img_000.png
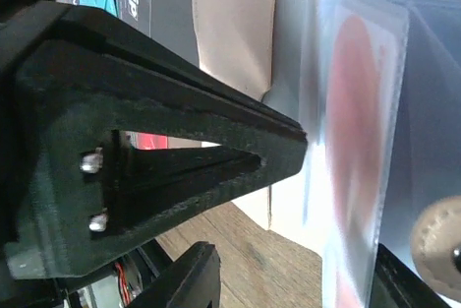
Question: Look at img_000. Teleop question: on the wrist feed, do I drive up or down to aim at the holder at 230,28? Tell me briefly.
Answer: Up, as the camera sees it.

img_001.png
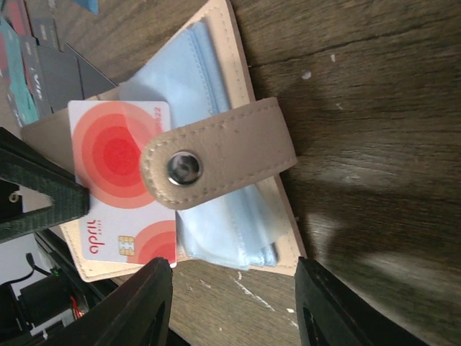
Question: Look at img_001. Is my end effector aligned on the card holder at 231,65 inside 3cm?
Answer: No.

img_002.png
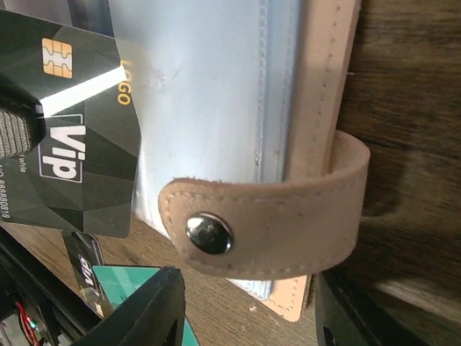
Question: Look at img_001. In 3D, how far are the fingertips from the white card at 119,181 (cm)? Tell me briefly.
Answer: It measures 8cm.

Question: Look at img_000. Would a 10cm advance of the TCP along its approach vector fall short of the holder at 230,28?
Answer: No.

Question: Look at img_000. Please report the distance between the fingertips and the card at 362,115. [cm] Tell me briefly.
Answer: Distance is 4cm.

